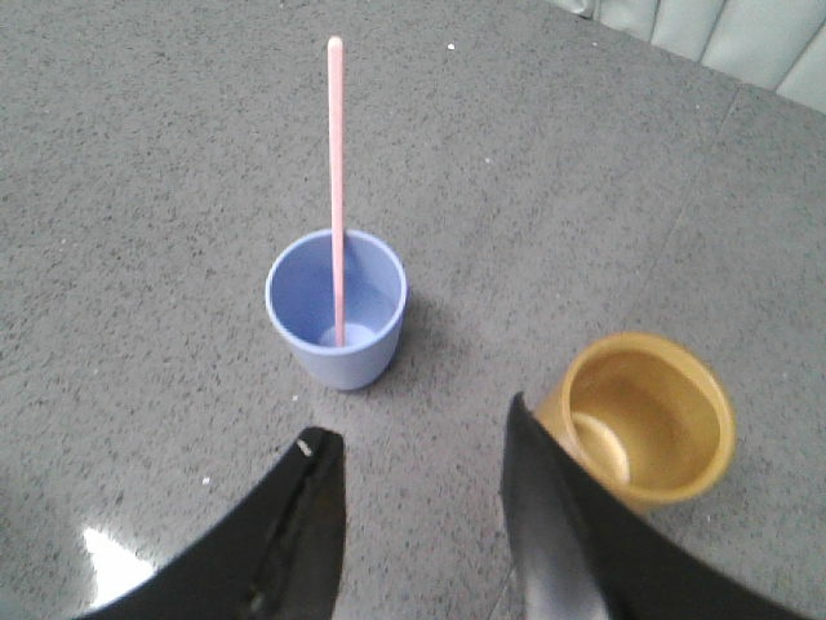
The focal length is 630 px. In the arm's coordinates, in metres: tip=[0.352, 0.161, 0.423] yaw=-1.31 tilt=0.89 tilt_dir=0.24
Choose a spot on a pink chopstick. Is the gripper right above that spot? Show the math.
Pink chopstick: pixel (340, 61)
Where the gripper would land: (413, 607)
Error right in the picture ≈ -0.029 m
Error up in the picture ≈ 0.188 m
Picture right, in the arm's axes = (cos(yaw), sin(yaw)) = (cos(-1.31), sin(-1.31)) = (0.258, -0.966)
Picture up, in the arm's axes = (-sin(yaw), cos(yaw)) = (0.966, 0.258)
Move = error right * picture right + error up * picture up = -0.029 * (0.258, -0.966) + 0.188 * (0.966, 0.258) = (0.174, 0.077) m
Target = tip + move = (0.352, 0.161) + (0.174, 0.077) = (0.526, 0.238) m
Length of the move = sqrt(0.174^2 + 0.077^2) = 0.190 m
Lined up (within 0.02 m)? 0.190 >= 0.02, so no
